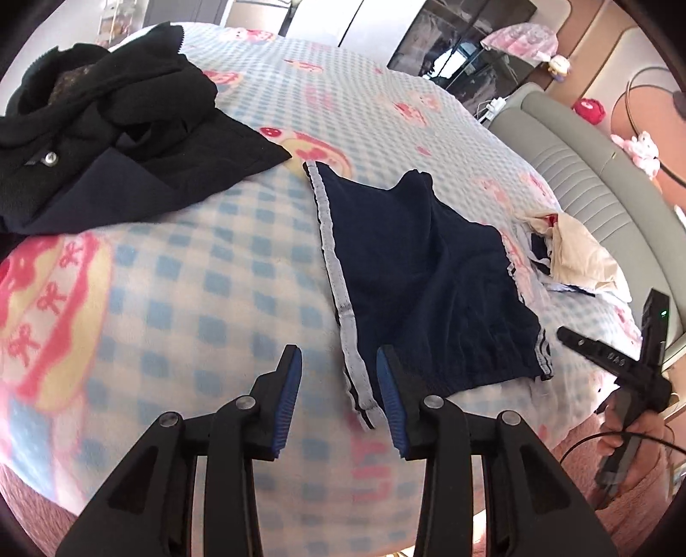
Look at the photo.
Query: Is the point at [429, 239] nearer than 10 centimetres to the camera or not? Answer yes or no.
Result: no
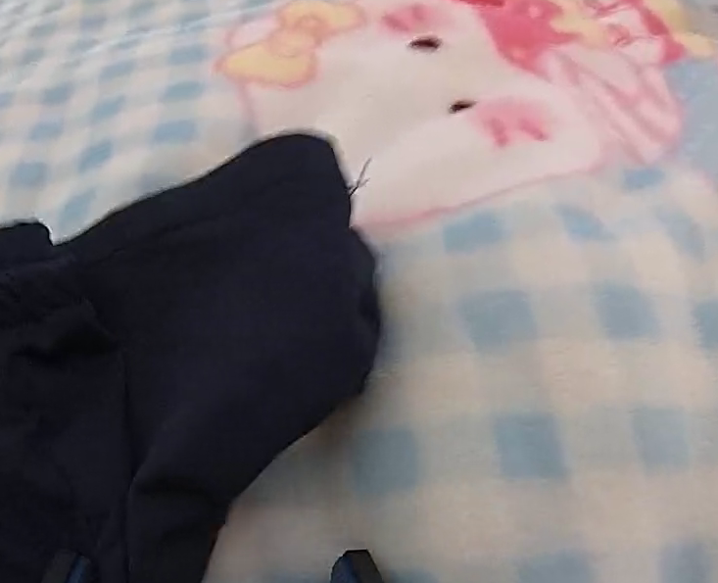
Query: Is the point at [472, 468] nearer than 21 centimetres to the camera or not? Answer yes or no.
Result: yes
